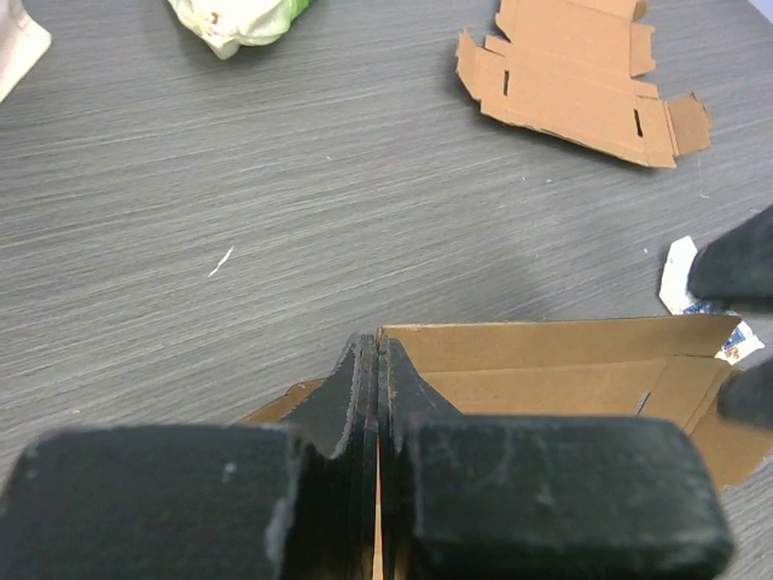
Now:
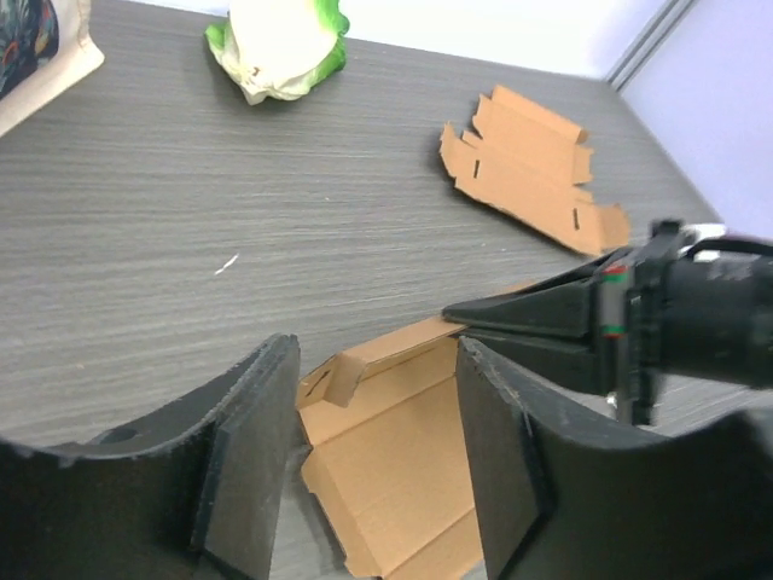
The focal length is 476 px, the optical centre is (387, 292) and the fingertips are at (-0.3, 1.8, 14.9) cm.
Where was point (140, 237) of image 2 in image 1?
[121, 247]
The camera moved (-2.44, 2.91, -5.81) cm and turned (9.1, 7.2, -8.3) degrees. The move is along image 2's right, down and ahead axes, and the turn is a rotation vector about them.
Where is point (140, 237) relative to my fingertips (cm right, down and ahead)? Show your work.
Match in image 1: (121, 247)
Lens distortion: small
Corrected for the turn = (121, 247) rotated by (-9.1, -7.2, 8.3) degrees = (44, 277)
Disparity in x = 44 - 140 = -96 px
Pixels from centre = 44 - 387 = -343 px
Depth = (focal length * move right - pixels from centre * move ahead) / disparity = (476 * (-2.44) - (-343) * (-5.81)) / (-96) = (-1161.44 - 1992.83) / (-96) = -3154.27 / (-96) = 32.9 cm
Right of the camera ≈ -17.3 cm
Down from the camera ≈ -3.8 cm
From the fingertips = (right, down, depth) - fingertips = (-17.3, -3.8, 32.9) - (-0.3, 1.8, 14.9) = (-17.0, -5.6, 18.0) cm
If I closed now, would that point be between the fingertips? no
